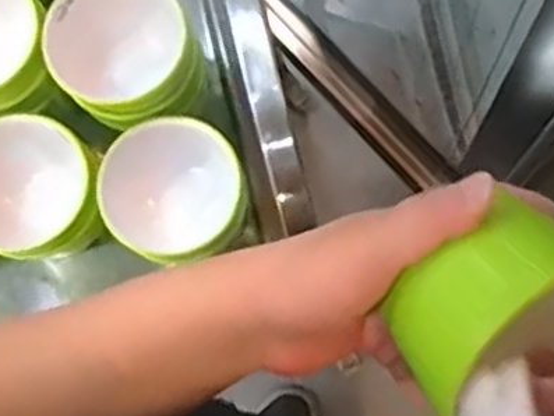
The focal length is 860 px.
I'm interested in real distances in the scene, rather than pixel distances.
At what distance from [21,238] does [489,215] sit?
18.49 inches

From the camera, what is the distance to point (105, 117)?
0.68m

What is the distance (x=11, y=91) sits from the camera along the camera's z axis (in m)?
0.70

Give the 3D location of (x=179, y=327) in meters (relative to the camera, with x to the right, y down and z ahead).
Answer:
(-0.044, 0.055, 0.405)

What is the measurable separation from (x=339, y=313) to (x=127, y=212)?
1.150ft

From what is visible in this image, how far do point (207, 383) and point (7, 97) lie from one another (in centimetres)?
37.1

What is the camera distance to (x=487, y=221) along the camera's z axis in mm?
372

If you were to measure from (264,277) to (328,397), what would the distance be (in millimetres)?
1096

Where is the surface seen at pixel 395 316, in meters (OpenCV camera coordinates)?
(0.055, 0.050, 0.395)

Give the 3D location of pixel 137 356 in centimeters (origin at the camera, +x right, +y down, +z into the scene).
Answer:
(-6.4, 6.8, 40.9)

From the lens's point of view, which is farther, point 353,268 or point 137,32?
point 137,32

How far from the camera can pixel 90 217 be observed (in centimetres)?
70.6

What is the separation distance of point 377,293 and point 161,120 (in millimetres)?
345

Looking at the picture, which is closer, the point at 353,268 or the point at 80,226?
the point at 353,268

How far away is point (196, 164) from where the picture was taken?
718 millimetres

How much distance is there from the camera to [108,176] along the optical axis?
2.261ft

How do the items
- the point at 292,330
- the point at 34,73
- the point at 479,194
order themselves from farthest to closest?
the point at 34,73, the point at 292,330, the point at 479,194

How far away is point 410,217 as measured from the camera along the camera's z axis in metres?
0.38

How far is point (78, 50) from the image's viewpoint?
724 millimetres

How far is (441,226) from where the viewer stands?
1.219 feet

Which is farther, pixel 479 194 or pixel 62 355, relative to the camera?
pixel 62 355

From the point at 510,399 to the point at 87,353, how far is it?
7.48 inches

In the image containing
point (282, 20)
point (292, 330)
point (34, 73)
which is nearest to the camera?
point (292, 330)
